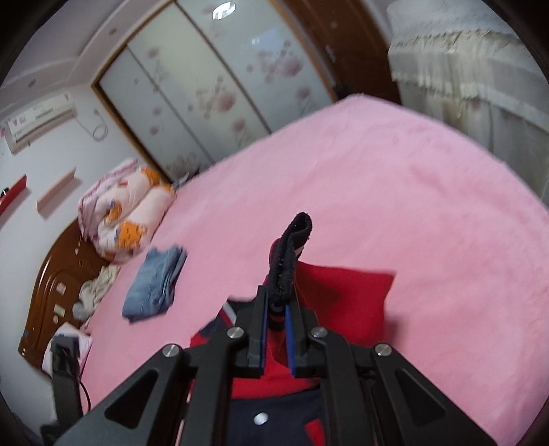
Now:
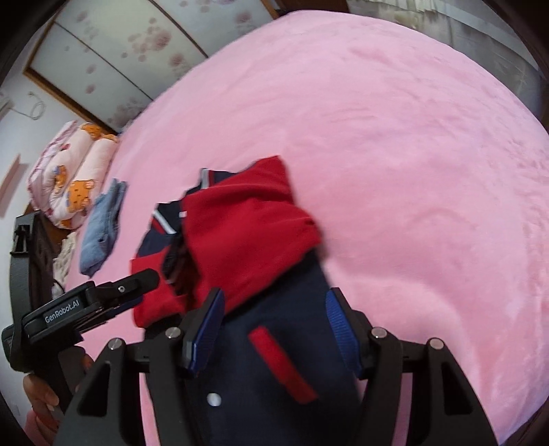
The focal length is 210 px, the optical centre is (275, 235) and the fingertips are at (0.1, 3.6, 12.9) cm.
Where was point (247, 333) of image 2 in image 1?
[303, 424]
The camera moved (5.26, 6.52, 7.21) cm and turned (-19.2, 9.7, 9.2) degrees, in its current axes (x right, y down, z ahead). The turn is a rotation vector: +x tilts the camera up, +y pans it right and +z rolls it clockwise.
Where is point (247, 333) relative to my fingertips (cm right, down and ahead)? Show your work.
Match in image 1: (303, 424)
Lens distortion: too large to triangulate
Depth by eye ~ 18.3 cm
Right of the camera ~ -2.6 cm
Down from the camera ~ 9.3 cm
Offset = (right, down, depth) - fingertips = (-2.6, 9.3, 18.3) - (0.1, 3.6, 12.9) = (-2.7, 5.7, 5.4) cm
Is that point where the fingertips would close? no
